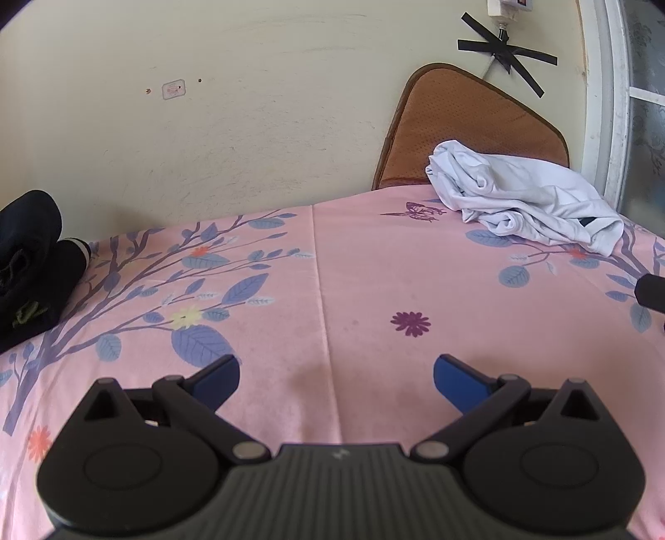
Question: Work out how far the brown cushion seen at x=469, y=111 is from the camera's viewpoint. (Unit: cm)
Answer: 37.7 centimeters

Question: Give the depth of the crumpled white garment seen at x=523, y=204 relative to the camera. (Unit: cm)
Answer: 25.1 centimeters

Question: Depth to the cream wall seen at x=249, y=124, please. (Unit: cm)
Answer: 35.9 centimeters

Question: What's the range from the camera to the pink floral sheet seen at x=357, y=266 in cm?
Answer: 26.7 centimeters

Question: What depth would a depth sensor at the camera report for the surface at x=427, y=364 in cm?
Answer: 16.8 centimeters

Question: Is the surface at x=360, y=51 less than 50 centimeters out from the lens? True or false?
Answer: true

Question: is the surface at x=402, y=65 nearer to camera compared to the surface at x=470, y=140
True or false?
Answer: true

